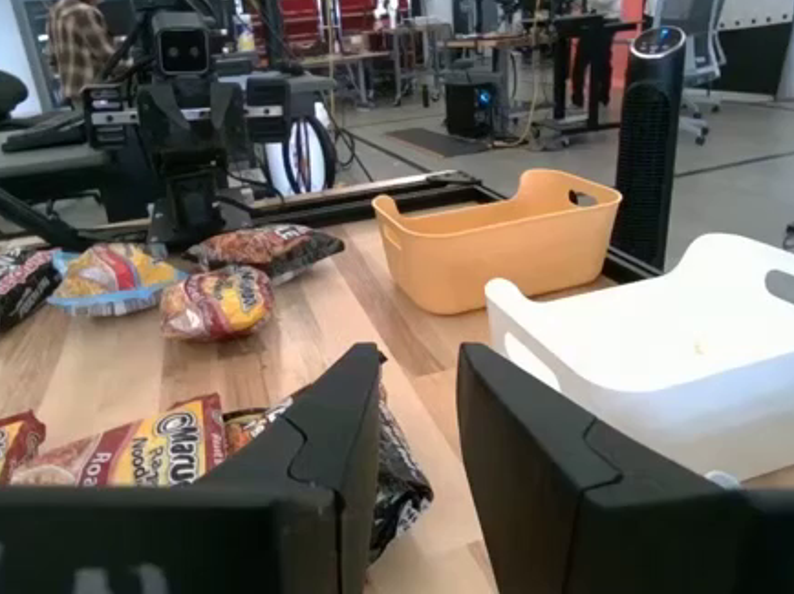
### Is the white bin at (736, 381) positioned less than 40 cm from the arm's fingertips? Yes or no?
yes

